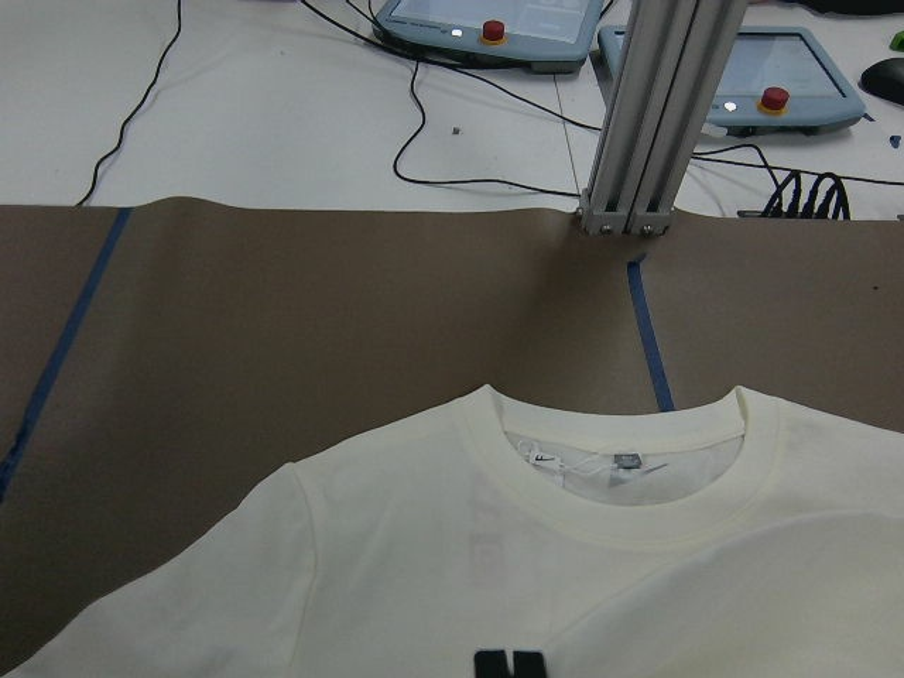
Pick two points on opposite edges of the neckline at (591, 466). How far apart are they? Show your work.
True size ~ 17.6 cm
Edges: (482, 466), (771, 467)
Size in pixels = sqrt((771 - 482)**2 + (467 - 466)**2) = 289 px
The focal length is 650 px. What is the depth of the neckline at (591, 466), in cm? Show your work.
Distance from the camera = focal length * true size / size in pixels = 650 * 17.6 / 289 = 39.6 cm
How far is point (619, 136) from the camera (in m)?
0.449
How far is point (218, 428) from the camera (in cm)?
40.1
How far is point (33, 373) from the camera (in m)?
0.422
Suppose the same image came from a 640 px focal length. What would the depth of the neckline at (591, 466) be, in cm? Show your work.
Distance from the camera = focal length * true size / size in pixels = 640 * 17.6 / 289 = 39.0 cm
